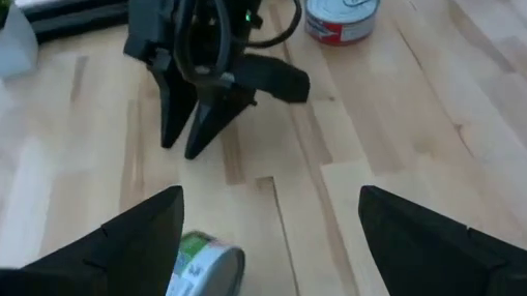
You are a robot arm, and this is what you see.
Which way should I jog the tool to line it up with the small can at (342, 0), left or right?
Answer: right
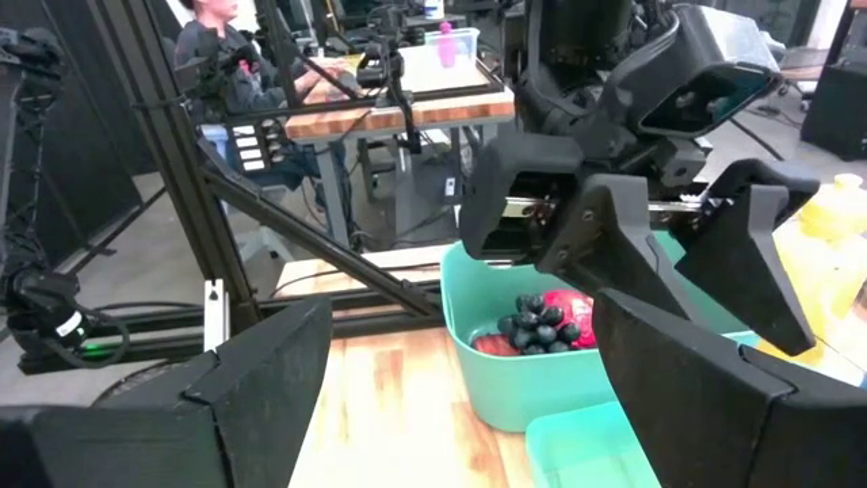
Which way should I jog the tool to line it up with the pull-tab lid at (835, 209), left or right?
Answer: right
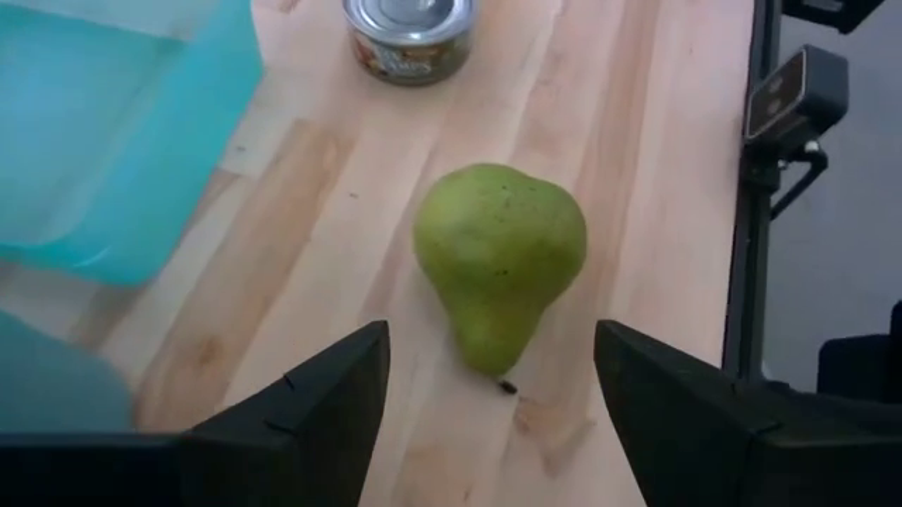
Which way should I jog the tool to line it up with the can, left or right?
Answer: left
